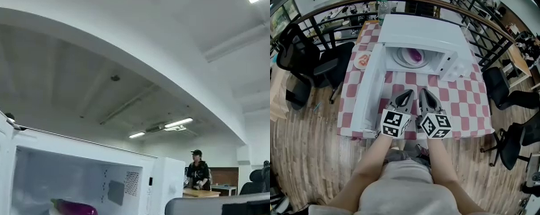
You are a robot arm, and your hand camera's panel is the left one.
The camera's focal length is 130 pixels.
What's the front-to-back distance from the eggplant near 77,210 to point 169,127, relative to the camera? ~14.5 ft.
What's the distance to point 67,51 from the camera position? ~8.9 ft.
So how far away from us is point 218,148 in this picture? ~13.1 ft.
closer to camera: point 257,147 or point 221,38? Point 221,38.
How far does point 235,159 lie from the point of view of this shot? ~11.4 ft.
If you measured straight from point 28,205 to point 257,147 with a ruler, what would you get? ~16.3 ft.
